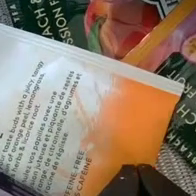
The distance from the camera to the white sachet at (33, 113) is 0.111 metres.
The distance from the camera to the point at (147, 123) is 0.103 metres.
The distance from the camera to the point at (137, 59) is 0.111 metres.
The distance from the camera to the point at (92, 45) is 0.114 metres.
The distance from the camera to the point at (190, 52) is 0.108 metres.
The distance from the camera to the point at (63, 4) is 0.121 metres.
